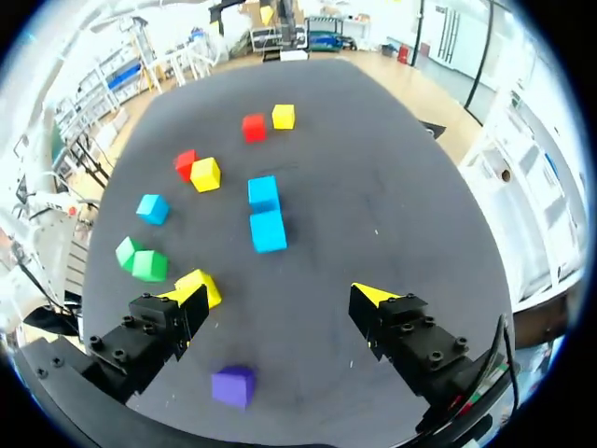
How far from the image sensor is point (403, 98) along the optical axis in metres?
1.70

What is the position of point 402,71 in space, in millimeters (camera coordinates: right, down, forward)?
(2049, -2542, 2261)

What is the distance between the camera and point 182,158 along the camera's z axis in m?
0.25

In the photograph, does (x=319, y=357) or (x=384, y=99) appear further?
(x=384, y=99)

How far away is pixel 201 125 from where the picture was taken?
33.1 centimetres

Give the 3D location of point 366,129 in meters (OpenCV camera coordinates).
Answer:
(0.137, -0.148, 0.290)

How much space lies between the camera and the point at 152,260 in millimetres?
176

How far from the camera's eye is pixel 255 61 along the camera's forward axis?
8.425 feet

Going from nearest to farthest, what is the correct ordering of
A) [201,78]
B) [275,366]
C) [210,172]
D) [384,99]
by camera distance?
[275,366], [210,172], [384,99], [201,78]

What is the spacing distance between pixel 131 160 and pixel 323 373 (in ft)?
1.60

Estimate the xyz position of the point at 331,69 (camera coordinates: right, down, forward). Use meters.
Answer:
(0.132, -0.420, 0.434)

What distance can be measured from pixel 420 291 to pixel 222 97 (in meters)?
0.51

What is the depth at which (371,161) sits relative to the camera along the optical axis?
0.25 metres

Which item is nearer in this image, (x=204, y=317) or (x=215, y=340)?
(x=204, y=317)

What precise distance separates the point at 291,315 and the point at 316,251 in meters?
0.07

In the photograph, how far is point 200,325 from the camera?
8.8 centimetres

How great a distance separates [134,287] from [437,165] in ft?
1.59

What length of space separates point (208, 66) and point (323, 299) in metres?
3.35

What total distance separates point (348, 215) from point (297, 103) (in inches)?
10.10

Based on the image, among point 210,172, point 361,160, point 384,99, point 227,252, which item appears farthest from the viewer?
point 384,99

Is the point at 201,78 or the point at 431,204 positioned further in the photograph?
the point at 201,78

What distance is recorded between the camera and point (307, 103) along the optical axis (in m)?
0.34

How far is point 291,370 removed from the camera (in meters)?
0.14
